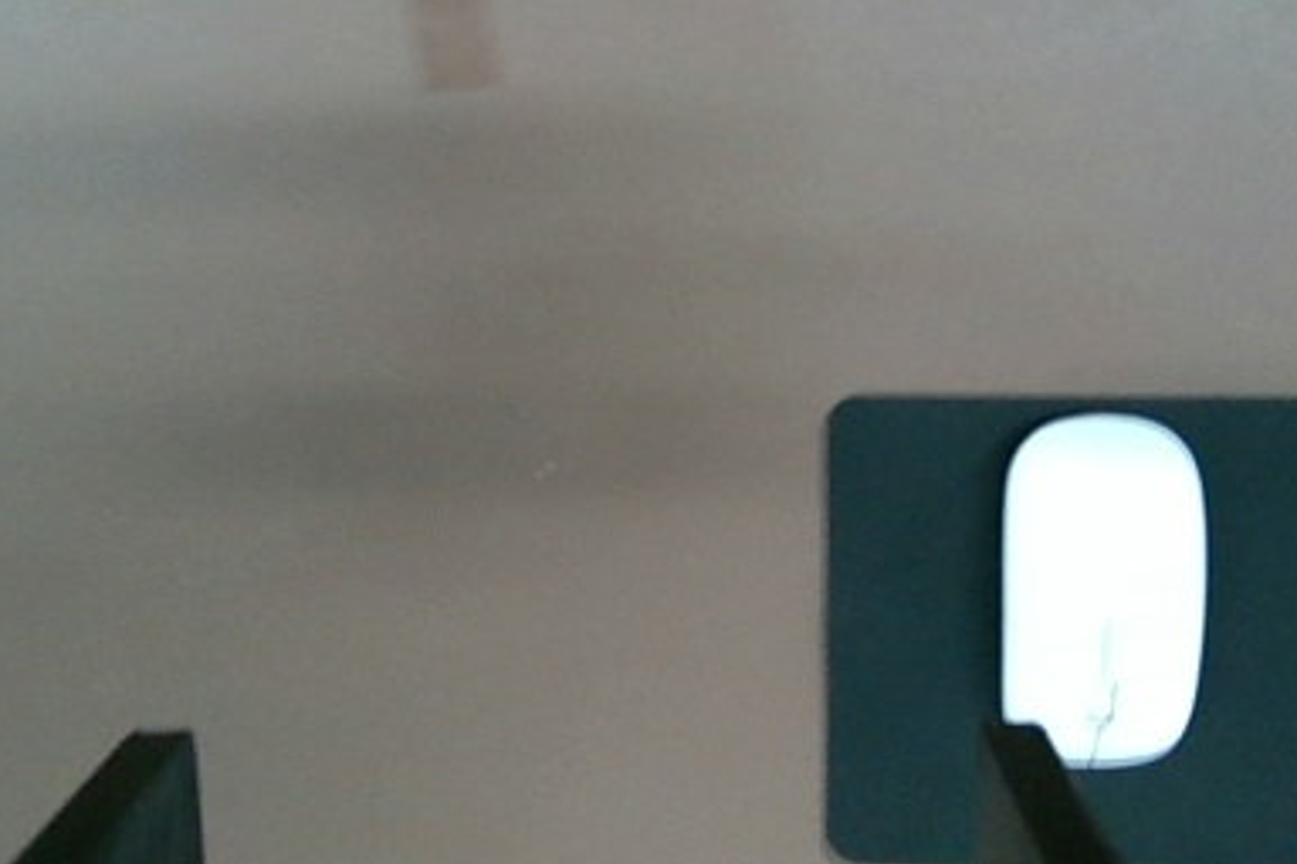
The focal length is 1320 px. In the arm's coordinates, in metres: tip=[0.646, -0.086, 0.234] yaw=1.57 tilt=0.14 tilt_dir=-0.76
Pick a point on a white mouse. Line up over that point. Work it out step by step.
White mouse: pixel (1109, 533)
Where the gripper would land: (723, 300)
Error right in the image ≈ 0.117 m
Error up in the image ≈ -0.070 m
Image right, in the arm's axes = (cos(yaw), sin(yaw)) = (cos(1.57), sin(1.57)) = (0.001, 1.000)
Image up, in the arm's axes = (-sin(yaw), cos(yaw)) = (-1.000, 0.001)
Move = error right × image right + error up × image up = 0.117 × (0.001, 1.000) + (-0.070) × (-1.000, 0.001) = (0.070, 0.117) m
New position = tip + move = (0.646, -0.086) + (0.070, 0.117) = (0.716, 0.031) m
Length of the move = √(0.070² + 0.117²) = 0.136 m
Lined up before the move (within 0.02 m)? 0.136 ≥ 0.02, so no
